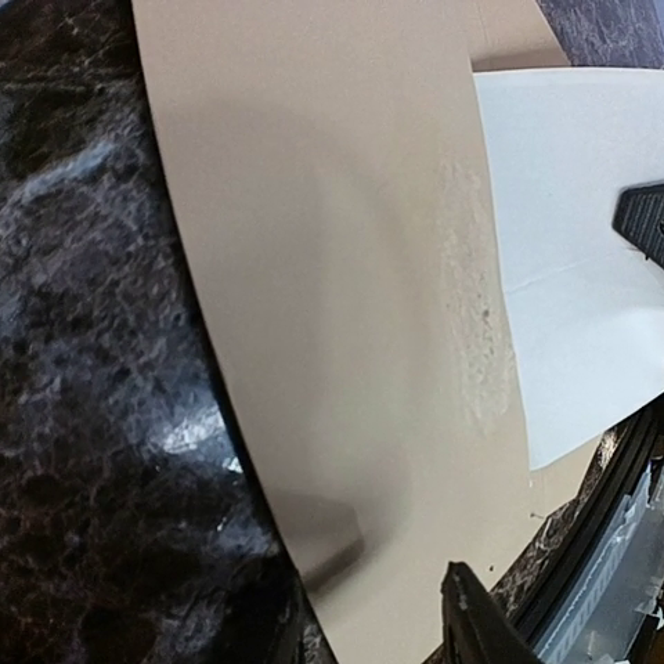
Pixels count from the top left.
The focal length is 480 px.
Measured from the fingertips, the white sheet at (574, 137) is 13.1 cm away.
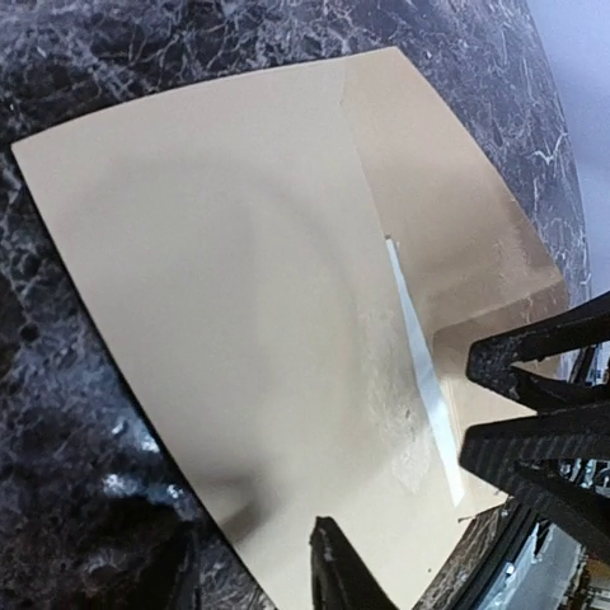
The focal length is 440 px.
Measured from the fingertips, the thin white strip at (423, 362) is 9.1 cm away.
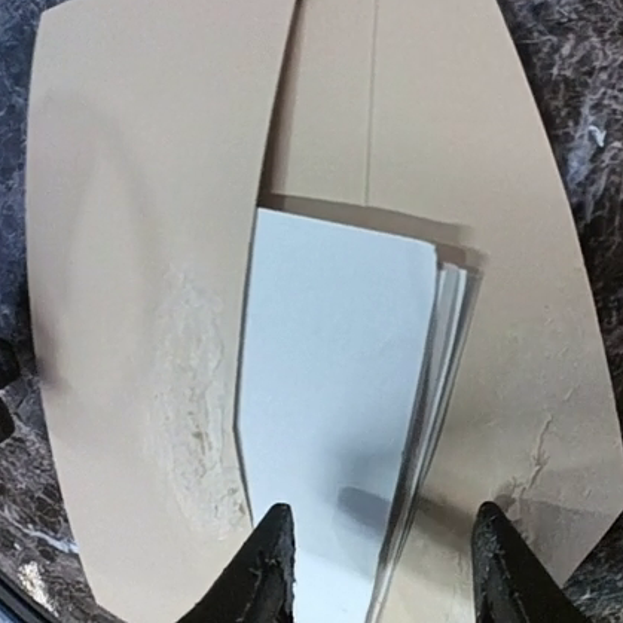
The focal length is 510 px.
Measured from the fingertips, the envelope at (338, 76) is 9.1 cm away.
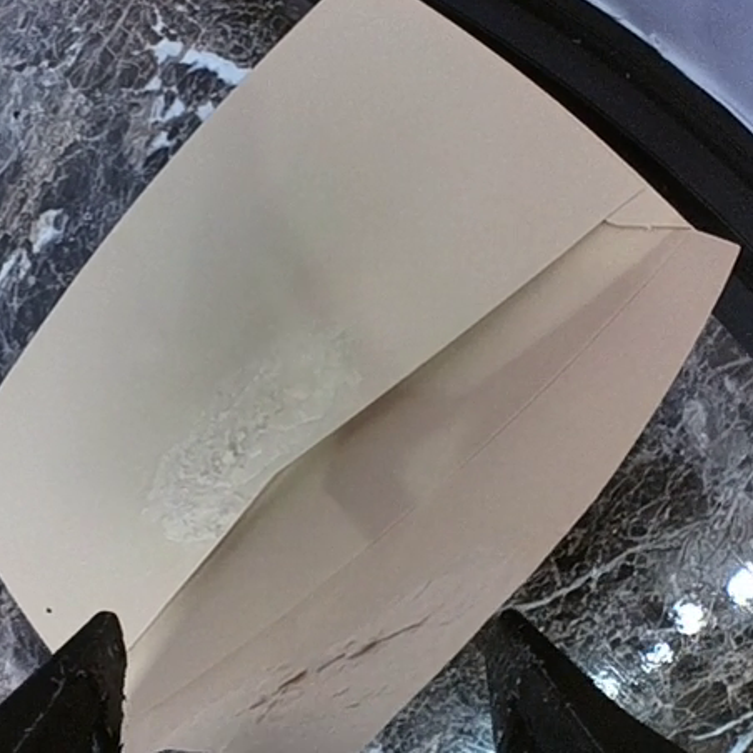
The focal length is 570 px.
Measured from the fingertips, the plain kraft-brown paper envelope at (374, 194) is 9.8 cm away.
